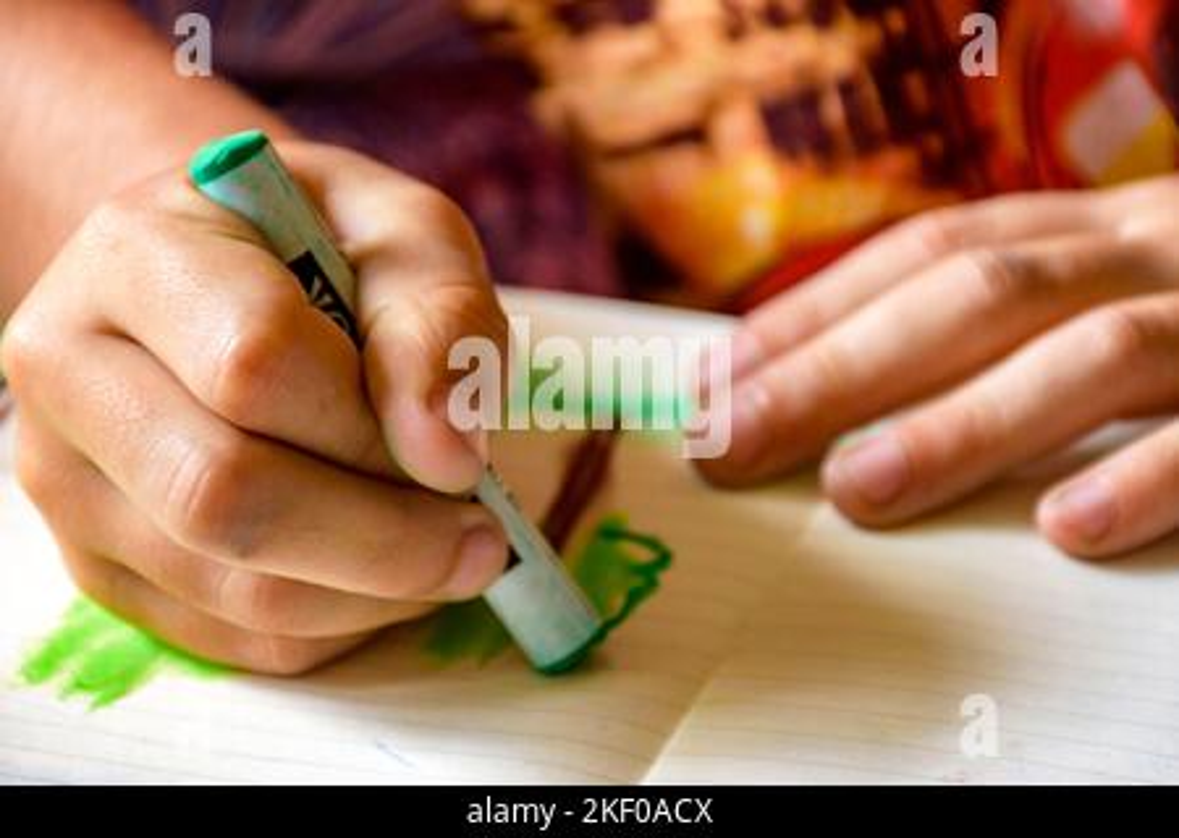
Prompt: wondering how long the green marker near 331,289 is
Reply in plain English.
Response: In real life, the green marker near 331,289 is about 0.070m long.

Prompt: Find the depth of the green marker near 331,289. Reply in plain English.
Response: Looking through the camera, the green marker near 331,289 is about 0.260m away.

